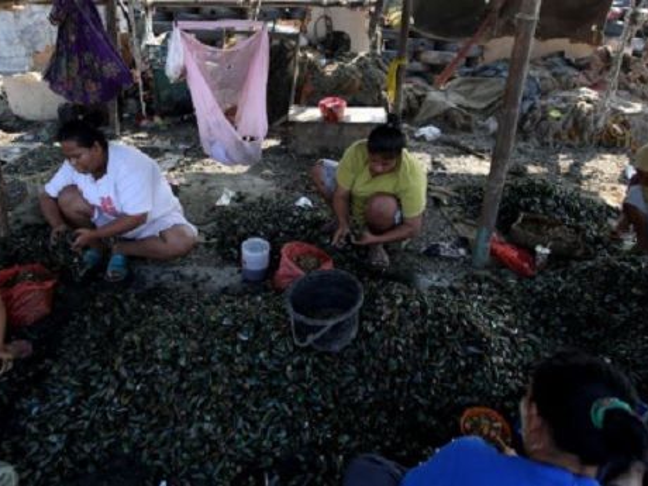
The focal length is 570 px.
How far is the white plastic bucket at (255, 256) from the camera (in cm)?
409.0
